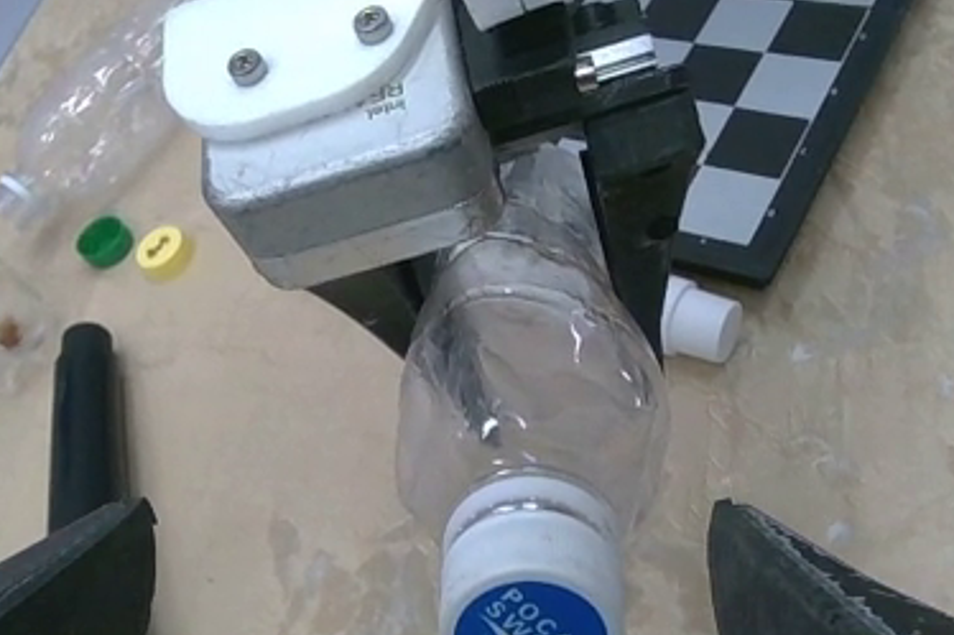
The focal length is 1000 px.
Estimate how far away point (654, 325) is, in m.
0.259
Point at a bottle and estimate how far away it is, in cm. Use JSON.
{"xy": [531, 394], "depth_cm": 18.4}
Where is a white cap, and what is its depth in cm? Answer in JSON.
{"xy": [531, 603], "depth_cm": 15.3}
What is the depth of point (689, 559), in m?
0.360
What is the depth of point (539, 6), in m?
0.136
